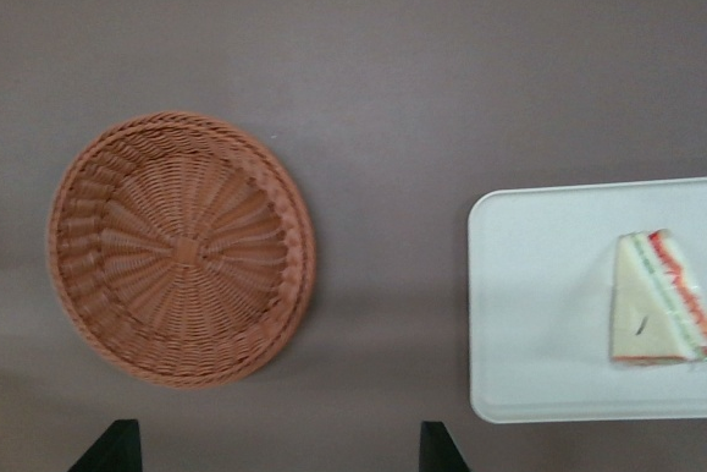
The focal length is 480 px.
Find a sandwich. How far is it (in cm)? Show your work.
Pixel: (655, 300)
Edge pixels: (658, 230), (658, 363)
Size in the image = 363 - 230 = 133 px
True size ≈ 14.9 cm
Depth = focal length · true size / size in the image = 480 · 14.9 / 133 = 53.8 cm
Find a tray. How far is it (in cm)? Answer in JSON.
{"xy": [536, 318], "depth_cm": 53.0}
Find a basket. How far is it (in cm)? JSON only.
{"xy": [180, 250], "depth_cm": 53.8}
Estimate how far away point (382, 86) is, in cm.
50.5
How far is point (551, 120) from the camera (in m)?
0.497
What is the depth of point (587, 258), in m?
0.515
